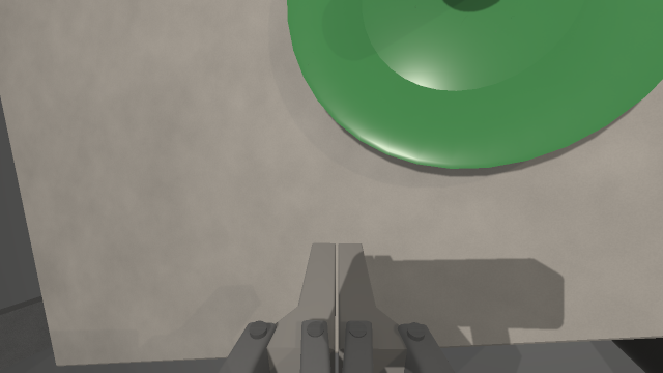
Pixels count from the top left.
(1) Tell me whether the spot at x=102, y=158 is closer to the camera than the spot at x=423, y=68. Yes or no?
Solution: No
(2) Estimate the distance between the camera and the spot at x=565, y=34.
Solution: 5.9 inches
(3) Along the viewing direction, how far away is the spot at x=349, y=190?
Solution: 7.6 inches
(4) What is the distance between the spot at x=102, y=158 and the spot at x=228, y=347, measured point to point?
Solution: 7.4 inches
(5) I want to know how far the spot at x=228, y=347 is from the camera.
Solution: 9.0 inches
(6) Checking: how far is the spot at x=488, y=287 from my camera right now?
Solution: 6.7 inches
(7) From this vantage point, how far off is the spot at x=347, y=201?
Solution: 7.6 inches
